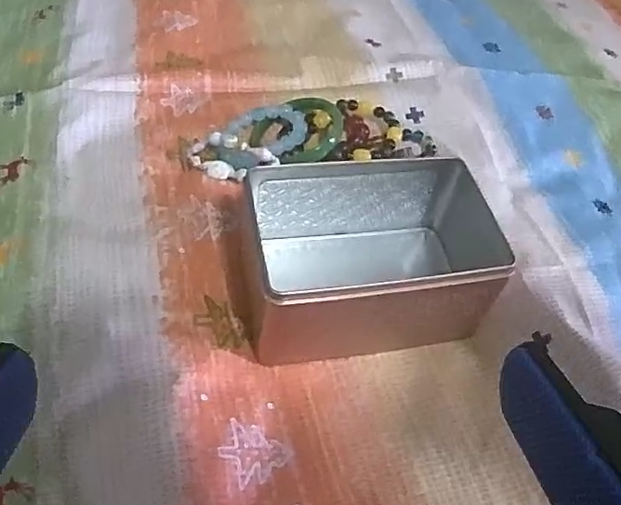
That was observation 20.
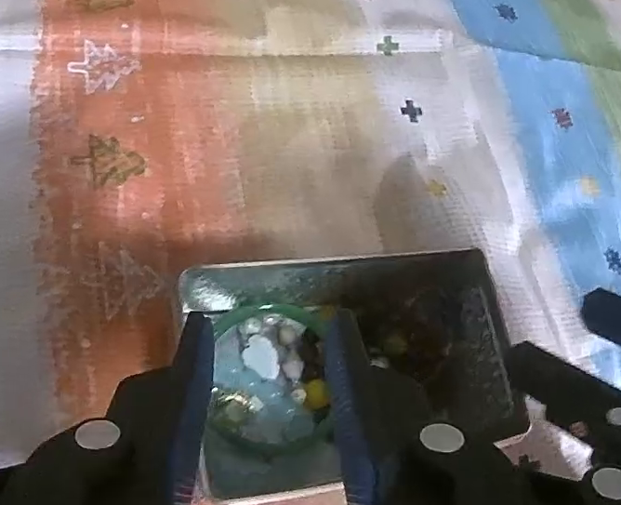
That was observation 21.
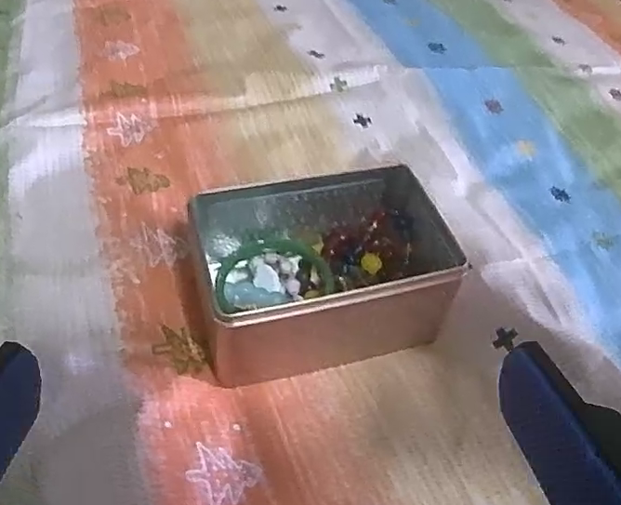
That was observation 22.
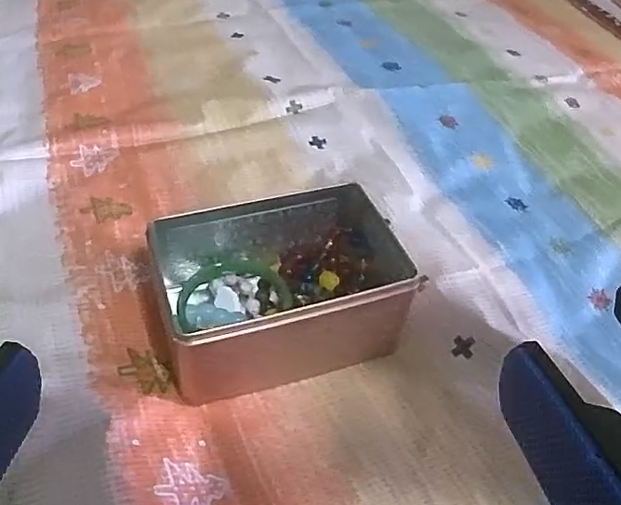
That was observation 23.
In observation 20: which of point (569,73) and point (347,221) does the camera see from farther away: point (569,73)
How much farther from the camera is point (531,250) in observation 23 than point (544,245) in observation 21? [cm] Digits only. 7.9
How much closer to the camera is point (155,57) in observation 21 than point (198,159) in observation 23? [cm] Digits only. 15.2
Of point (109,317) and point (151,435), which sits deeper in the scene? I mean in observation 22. point (109,317)
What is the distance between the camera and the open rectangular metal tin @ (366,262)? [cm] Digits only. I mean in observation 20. 37.3
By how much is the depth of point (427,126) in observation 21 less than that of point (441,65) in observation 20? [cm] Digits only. 15.7
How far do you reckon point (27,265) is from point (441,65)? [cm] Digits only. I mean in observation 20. 40.4
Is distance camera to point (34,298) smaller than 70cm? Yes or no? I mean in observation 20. yes
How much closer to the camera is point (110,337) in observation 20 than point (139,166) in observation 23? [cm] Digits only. 15.5
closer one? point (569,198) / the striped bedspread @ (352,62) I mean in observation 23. point (569,198)
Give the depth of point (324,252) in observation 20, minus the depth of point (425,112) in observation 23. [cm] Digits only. -17.5
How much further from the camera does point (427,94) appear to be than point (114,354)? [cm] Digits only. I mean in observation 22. 20.1
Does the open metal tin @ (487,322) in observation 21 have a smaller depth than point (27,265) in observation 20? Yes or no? yes
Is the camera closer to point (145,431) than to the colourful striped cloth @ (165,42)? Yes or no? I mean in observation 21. yes
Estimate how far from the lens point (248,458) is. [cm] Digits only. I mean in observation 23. 30.0
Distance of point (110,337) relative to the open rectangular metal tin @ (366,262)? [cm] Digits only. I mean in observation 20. 16.8
